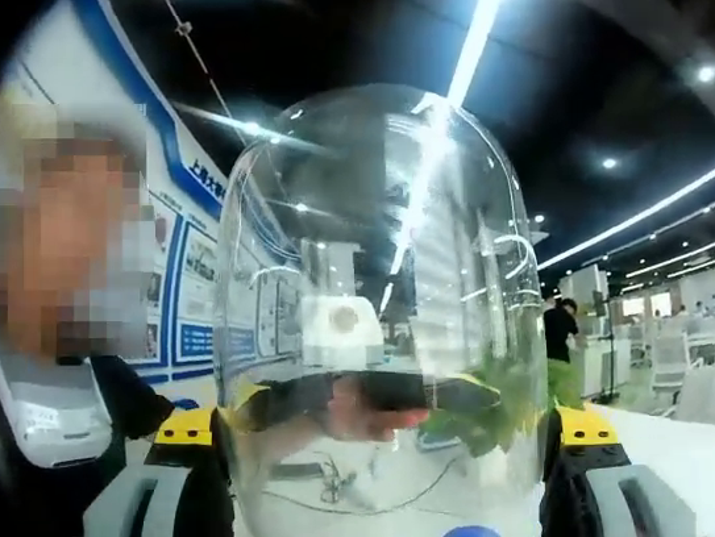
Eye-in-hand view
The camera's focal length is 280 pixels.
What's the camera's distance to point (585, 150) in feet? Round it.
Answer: 6
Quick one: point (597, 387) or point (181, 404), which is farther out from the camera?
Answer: point (597, 387)
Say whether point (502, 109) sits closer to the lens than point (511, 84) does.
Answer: no
